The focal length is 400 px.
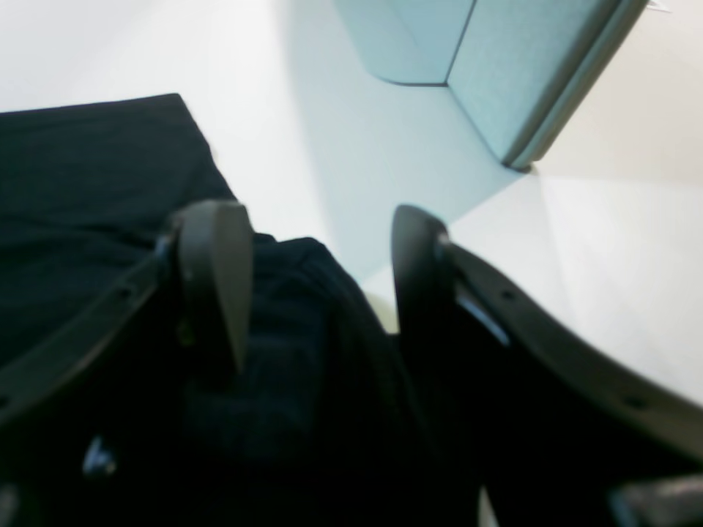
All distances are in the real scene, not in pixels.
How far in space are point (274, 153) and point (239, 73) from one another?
0.094 metres

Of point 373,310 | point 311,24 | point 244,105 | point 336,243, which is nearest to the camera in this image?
point 373,310

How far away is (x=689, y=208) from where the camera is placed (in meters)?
0.290

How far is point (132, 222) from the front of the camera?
0.618 ft

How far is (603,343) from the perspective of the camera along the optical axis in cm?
20.2

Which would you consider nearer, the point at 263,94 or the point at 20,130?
the point at 20,130

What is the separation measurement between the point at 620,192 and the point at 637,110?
0.138 meters

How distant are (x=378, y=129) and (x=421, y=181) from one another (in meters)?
0.055

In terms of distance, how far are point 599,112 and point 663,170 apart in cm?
7.4

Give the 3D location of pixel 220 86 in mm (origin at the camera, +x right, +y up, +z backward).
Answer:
(-92, 125, -275)

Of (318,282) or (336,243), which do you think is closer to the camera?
(318,282)

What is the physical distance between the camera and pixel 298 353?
0.149m

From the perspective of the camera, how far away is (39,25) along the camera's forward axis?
0.282 metres

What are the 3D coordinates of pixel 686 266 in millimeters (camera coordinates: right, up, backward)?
(195, -2, -250)

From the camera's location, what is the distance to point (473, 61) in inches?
11.21

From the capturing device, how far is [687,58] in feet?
1.545

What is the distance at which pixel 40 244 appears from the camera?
171 mm

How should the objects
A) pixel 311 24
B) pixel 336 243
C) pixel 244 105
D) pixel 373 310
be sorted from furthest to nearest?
pixel 311 24 → pixel 244 105 → pixel 336 243 → pixel 373 310

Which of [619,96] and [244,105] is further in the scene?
[619,96]

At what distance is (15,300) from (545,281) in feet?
0.795

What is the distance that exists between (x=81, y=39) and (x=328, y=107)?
19.3cm

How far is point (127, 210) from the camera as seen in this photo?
0.631 ft

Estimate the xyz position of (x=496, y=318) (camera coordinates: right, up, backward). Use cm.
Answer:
(2.6, -1.0, -7.5)
